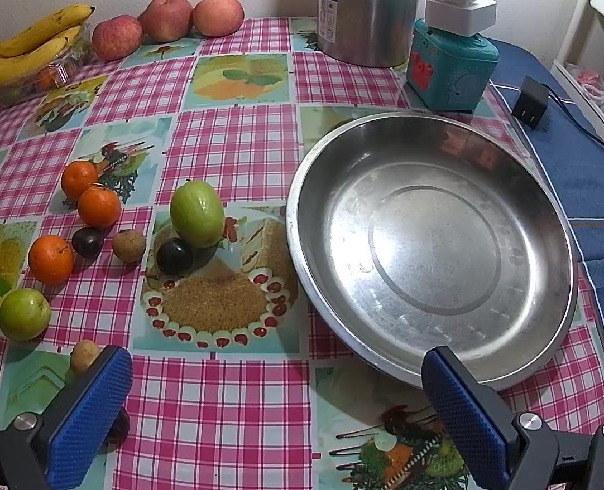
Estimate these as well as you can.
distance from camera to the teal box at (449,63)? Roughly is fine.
The teal box at (449,63) sits 28 cm from the camera.

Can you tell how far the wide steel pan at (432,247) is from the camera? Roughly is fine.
As far as I can tell, the wide steel pan at (432,247) is 25 cm from the camera.

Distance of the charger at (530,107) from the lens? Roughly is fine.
The z-distance from the camera to the charger at (530,107) is 32 cm.

